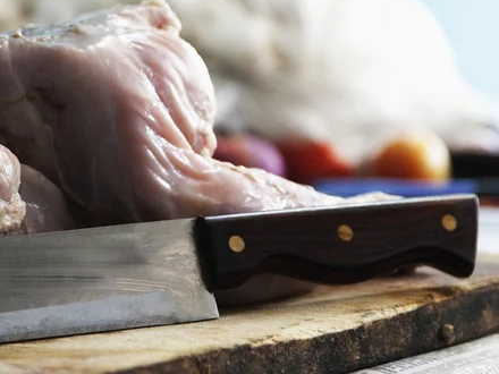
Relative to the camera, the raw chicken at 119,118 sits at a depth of 76.5 cm.
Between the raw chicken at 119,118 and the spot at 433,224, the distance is 15.1 cm.
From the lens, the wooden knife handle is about 75.8 cm away.
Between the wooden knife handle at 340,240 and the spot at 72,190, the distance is 12.4 cm.
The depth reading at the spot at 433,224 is 77.6 cm.
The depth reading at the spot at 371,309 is 74.1 cm.
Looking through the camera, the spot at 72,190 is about 77.9 cm away.
